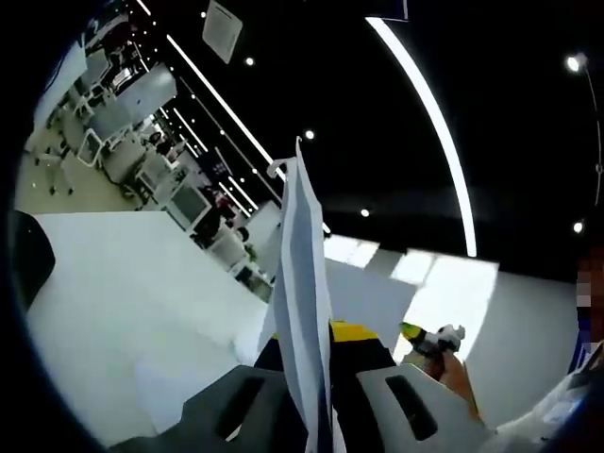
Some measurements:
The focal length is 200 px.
Point column 415, row 307 sits 2.5 metres from the camera.
Point column 233, row 269 has a depth from the camera of 2.3 metres.
Point column 194, row 233 is farther from the camera than point column 235, row 319 by 1.4 metres.
The vector from point column 415, row 307 to point column 235, row 319 has a length of 2.8 metres.
Point column 178, row 237 sits 0.6 metres from the camera.
Out of point column 454, row 158 and point column 412, row 258, the one further from the camera is point column 412, row 258.
As the crow flies, point column 454, row 158 to point column 178, row 237 is 2.1 metres.
